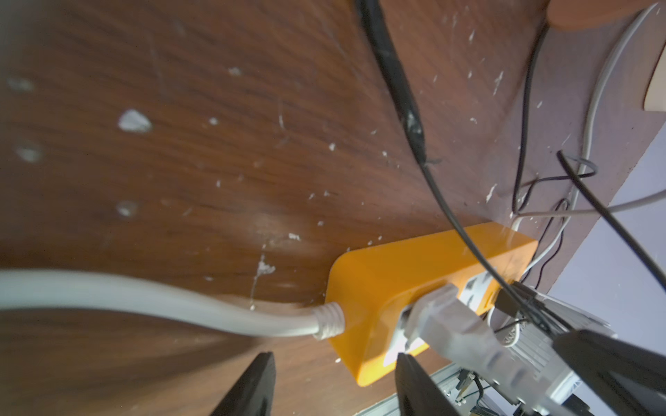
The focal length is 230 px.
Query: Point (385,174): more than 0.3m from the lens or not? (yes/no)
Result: No
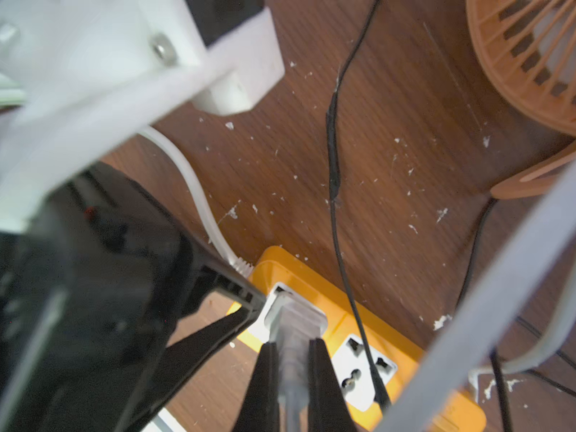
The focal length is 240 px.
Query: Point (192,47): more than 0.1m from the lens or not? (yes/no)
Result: No
